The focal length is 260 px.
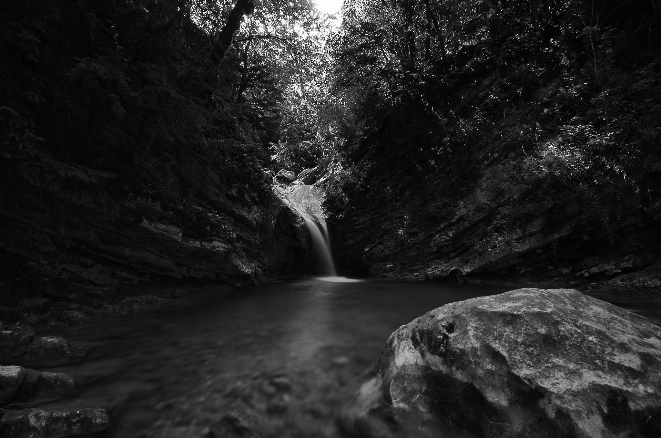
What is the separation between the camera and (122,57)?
5.27m

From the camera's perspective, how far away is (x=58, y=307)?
5.01 m

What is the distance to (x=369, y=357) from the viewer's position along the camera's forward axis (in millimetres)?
3576

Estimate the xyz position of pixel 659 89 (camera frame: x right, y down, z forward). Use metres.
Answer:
(7.34, -2.89, 5.91)

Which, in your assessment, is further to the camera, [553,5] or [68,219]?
[553,5]

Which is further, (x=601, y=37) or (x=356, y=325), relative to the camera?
(x=601, y=37)

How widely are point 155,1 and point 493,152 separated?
32.9ft

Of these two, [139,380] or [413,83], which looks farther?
[413,83]

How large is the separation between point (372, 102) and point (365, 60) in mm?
2017

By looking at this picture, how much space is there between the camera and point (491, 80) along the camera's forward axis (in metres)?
9.74

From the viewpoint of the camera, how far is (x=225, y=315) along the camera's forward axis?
5.88m

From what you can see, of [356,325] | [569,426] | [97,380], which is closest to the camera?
[569,426]

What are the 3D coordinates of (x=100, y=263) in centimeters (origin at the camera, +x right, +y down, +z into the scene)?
(-528, 103, 608)

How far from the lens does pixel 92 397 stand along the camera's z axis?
105 inches

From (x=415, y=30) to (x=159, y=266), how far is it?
15452mm

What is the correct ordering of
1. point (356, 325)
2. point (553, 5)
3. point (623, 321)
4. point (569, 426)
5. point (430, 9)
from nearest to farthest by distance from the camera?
1. point (569, 426)
2. point (623, 321)
3. point (356, 325)
4. point (553, 5)
5. point (430, 9)

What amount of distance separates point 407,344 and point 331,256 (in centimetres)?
1187

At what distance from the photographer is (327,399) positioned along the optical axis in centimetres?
270

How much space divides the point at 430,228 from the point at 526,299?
26.9 feet

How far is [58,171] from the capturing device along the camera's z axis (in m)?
4.65

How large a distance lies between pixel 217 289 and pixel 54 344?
16.3ft

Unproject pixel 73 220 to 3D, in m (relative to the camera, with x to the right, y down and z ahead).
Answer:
(-5.48, 0.02, 5.64)

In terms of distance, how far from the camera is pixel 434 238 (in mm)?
9930
